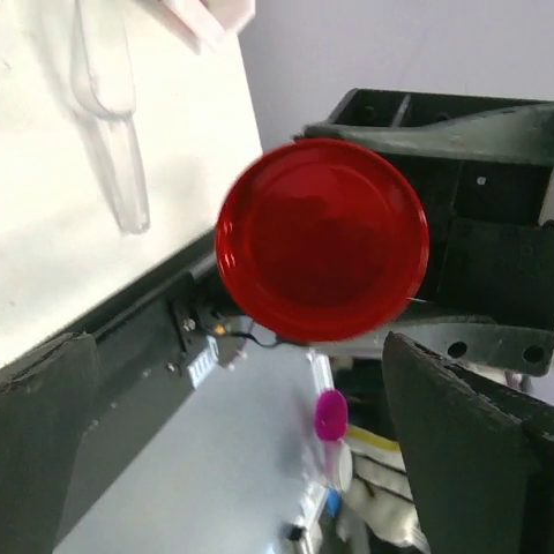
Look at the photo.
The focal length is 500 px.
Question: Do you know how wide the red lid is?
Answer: Around 6.9 cm

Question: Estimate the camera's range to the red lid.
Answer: Around 16.9 cm

